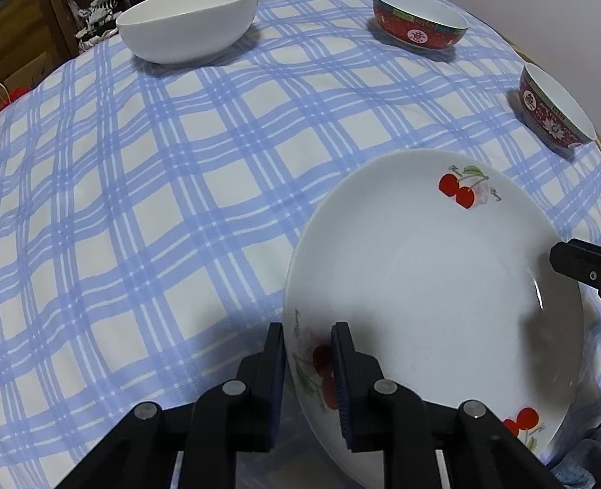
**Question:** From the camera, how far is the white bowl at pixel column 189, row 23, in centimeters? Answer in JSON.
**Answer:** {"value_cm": 16.4}

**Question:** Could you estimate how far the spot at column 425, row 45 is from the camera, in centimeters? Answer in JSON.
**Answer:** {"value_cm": 23.3}

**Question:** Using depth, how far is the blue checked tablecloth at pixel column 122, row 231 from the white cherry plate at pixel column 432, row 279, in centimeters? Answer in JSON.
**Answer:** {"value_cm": 18.2}

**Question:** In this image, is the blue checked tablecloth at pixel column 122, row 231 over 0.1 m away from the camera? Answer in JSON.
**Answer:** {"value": true}

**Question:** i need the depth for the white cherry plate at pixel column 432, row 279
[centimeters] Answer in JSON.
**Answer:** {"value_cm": 14.7}

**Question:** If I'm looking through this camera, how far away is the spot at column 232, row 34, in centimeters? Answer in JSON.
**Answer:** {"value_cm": 20.0}

